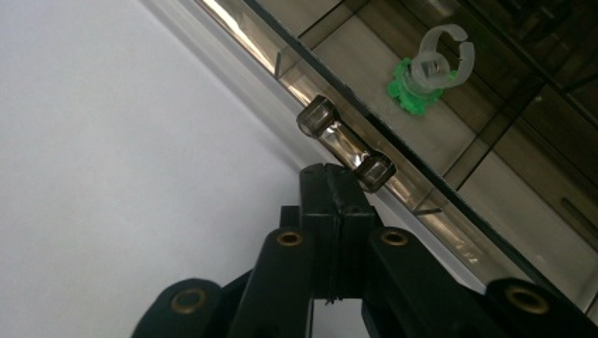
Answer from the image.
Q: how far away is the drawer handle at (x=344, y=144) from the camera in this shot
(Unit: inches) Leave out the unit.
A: 3.7
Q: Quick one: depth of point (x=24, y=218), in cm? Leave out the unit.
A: 9.9
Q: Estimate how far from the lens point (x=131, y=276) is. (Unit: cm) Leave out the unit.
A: 10.0
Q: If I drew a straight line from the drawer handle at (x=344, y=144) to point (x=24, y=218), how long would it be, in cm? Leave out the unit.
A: 10.6
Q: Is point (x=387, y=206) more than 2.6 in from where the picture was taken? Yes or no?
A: Yes
